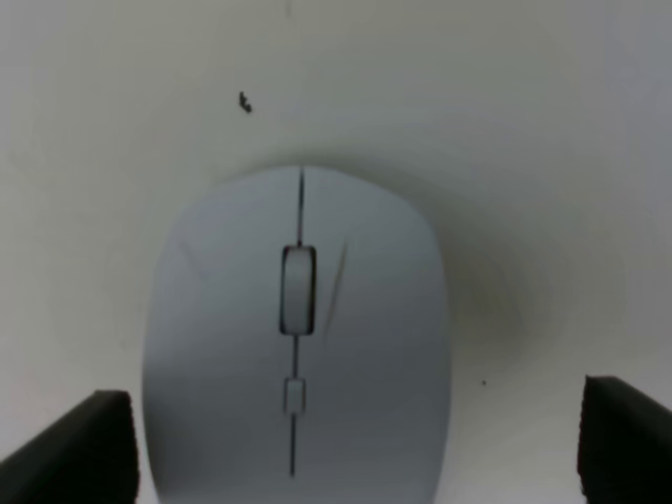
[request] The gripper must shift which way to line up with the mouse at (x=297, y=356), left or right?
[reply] Left.
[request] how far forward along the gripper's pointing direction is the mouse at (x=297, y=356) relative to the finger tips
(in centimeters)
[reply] Approx. 0.6 cm.
